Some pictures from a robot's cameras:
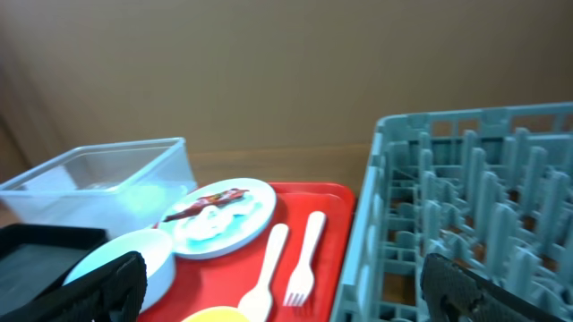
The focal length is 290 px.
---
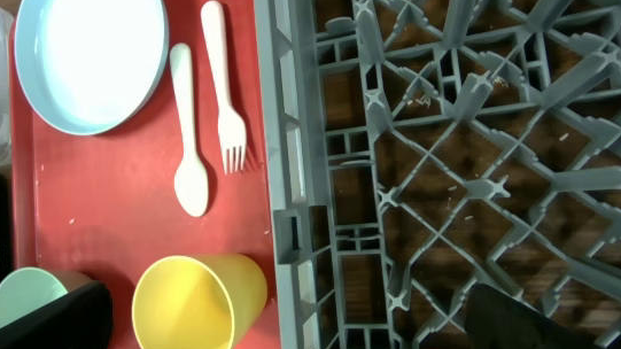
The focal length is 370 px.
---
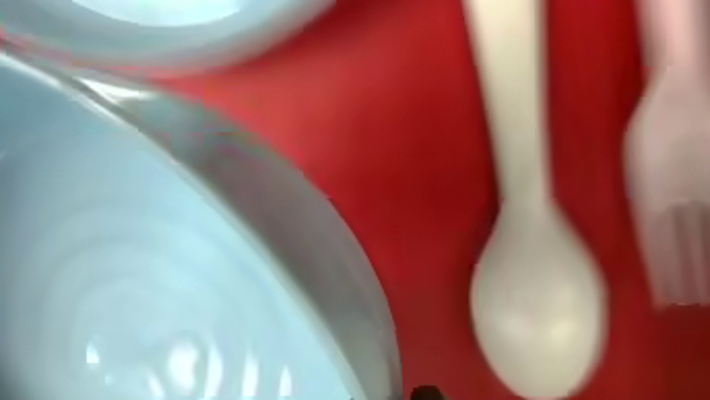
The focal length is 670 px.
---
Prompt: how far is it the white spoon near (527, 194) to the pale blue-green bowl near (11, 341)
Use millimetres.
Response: 129 mm

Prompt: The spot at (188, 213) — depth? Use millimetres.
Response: 136 mm

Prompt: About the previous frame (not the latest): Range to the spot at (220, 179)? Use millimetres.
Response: 320 mm

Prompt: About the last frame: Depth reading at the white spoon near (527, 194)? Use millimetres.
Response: 178 mm

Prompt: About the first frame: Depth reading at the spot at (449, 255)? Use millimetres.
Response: 289 mm

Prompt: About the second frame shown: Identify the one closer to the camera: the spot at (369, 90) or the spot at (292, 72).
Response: the spot at (292, 72)

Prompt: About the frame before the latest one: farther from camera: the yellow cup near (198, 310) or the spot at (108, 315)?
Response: the yellow cup near (198, 310)

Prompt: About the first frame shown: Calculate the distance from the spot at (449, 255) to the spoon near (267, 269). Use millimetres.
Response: 195 mm

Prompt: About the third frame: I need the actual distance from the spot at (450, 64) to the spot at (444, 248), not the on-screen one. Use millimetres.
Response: 52 mm

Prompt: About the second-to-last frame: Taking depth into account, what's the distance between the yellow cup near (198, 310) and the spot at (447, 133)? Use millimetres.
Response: 233 mm

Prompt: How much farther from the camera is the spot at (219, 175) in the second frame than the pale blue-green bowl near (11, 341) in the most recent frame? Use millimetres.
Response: 164 mm

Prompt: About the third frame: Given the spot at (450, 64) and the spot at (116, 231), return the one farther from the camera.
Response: the spot at (450, 64)

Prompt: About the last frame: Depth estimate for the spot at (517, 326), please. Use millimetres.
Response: 184 mm

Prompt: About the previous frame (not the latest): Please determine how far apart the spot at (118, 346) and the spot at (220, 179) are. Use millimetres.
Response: 190 mm

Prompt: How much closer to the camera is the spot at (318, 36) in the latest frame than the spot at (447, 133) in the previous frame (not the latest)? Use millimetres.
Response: 71 mm

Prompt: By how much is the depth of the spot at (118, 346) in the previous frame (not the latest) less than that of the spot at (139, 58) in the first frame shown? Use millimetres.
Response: 333 mm

